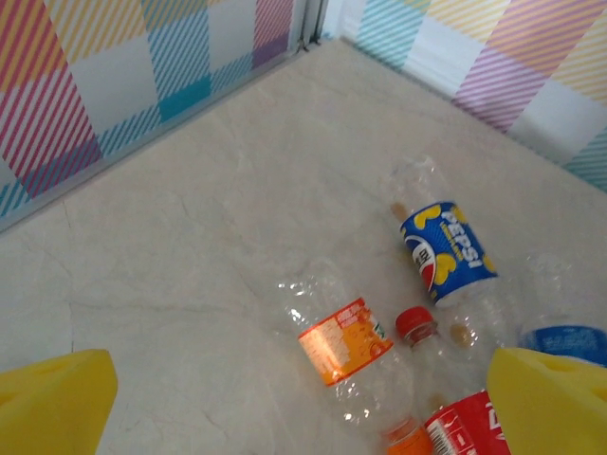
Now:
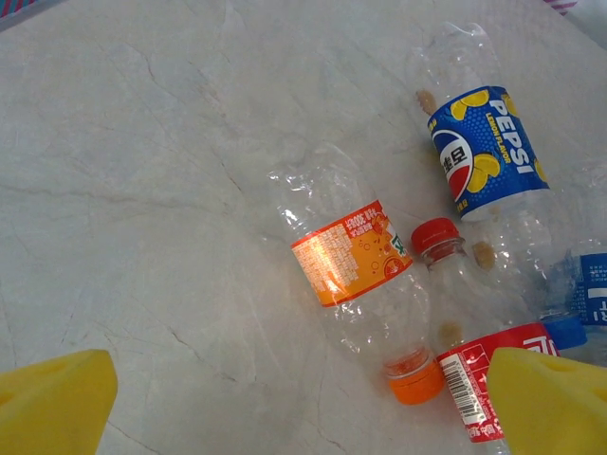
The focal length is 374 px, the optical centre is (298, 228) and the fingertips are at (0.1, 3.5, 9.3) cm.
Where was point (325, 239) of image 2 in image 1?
[322, 330]
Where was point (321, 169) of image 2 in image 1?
[316, 277]
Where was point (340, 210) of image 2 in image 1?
[332, 307]
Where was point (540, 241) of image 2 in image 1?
[497, 320]
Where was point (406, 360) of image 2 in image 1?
[397, 429]
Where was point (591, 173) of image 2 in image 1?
[533, 262]
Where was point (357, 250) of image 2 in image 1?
[347, 338]
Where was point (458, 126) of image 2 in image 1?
[421, 233]
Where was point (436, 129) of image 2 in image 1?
[407, 235]
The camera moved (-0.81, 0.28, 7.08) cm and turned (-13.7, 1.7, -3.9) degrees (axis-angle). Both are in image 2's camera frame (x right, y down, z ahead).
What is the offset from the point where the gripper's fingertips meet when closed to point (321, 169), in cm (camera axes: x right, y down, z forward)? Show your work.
Match in image 1: (316, 277)
Lens distortion: small
Corrected for the turn = (316, 277) rotated by (13.7, -1.7, 3.9) degrees = (304, 188)
Shift in y = 188 − 169 = 19 px
Pixels from centre = 188 − 228 = -40 px
Depth = (focal length × move down − pixels from centre × move ahead) ÷ shift = (374 × 0.28 − (-40) × 7.08) ÷ 19 = (104.72 − (-283.2)) ÷ 19 = 387.92 ÷ 19 = 20.4 cm
Right of the camera = (x − centre x) × depth ÷ focal length = (321 − 298) × 20.4 ÷ 374 = 1.3 cm
Down from the camera = (y − centre y) × depth ÷ focal length = (169 − 228) × 20.4 ÷ 374 = -3.2 cm
Offset = (right, down, depth) − fingertips = (1.3, -3.2, 20.4) − (0.1, 3.5, 9.3) = (1.2, -6.7, 11.1) cm
Between the fingers? no
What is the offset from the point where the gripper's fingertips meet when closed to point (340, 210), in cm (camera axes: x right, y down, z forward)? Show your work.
Match in image 1: (332, 307)
Lens distortion: small
Corrected for the turn = (332, 307) rotated by (13.7, -1.7, 3.9) degrees = (318, 218)
Shift in x = 318 − 340 = -22 px
Pixels from centre = 318 − 298 = 20 px
Depth = (focal length × move right − pixels from centre × move ahead) ÷ shift = (374 × (-0.81) − 20 × 7.08) ÷ (-22) = (-302.94 − 141.6) ÷ (-22) = -444.54 ÷ (-22) = 20.2 cm
Right of the camera = (x − centre x) × depth ÷ focal length = (340 − 298) × 20.2 ÷ 374 = 2.3 cm
Down from the camera = (y − centre y) × depth ÷ focal length = (210 − 228) × 20.2 ÷ 374 = -1.0 cm
Offset = (right, down, depth) − fingertips = (2.3, -1.0, 20.2) − (0.1, 3.5, 9.3) = (2.2, -4.5, 10.9) cm
Between the fingers? no
